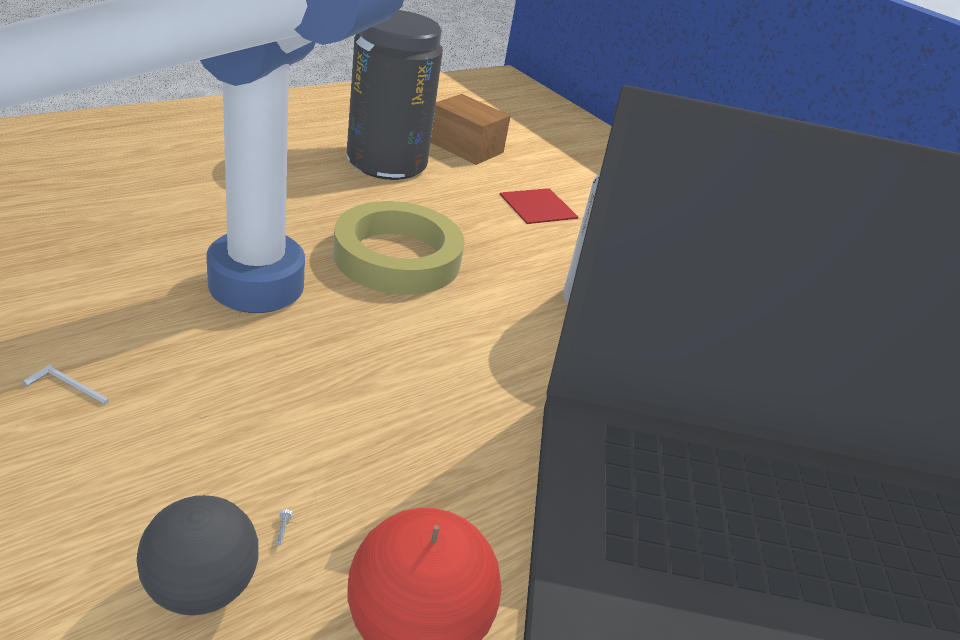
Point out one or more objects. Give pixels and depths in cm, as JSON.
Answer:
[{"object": "tile", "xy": [538, 206], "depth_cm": 80.1}, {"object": "jar", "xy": [394, 96], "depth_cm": 74.2}]

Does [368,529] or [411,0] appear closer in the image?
[368,529]

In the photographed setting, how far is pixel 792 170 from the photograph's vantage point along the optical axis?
494mm

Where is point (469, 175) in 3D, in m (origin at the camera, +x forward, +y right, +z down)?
(0.836, -0.011, -0.150)

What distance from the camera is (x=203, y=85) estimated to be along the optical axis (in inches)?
103.21

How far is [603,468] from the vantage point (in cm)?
51.1

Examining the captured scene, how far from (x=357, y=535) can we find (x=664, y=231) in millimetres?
265

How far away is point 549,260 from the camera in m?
0.726

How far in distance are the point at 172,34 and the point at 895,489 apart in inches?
20.95

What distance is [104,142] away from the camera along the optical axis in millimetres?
767

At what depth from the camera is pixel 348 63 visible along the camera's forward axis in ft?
9.799

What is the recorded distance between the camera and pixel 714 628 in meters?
0.429

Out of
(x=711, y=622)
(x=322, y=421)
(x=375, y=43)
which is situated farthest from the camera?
(x=375, y=43)

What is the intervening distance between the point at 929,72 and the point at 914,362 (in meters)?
0.315

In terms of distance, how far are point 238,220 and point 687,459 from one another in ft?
1.144

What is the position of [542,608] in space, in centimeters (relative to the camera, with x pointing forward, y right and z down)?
(42.2, 3.3, 15.2)

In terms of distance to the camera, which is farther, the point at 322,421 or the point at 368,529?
the point at 322,421

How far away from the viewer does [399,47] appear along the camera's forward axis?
71.8cm
